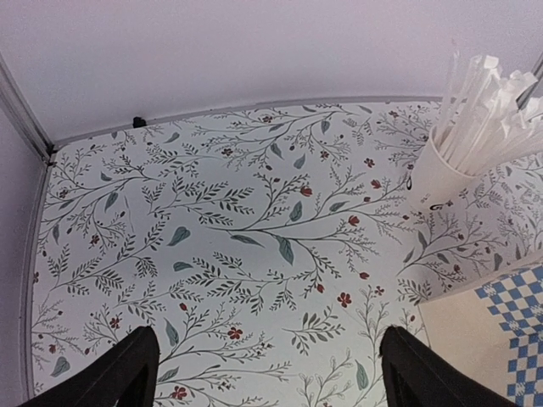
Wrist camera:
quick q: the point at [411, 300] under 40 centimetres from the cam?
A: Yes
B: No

A: Yes

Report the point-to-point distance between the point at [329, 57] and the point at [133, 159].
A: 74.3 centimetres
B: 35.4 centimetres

B: 35.4 centimetres

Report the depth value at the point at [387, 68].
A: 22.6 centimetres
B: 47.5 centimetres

B: 47.5 centimetres

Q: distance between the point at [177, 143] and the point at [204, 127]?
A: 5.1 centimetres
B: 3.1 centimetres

A: 5.1 centimetres

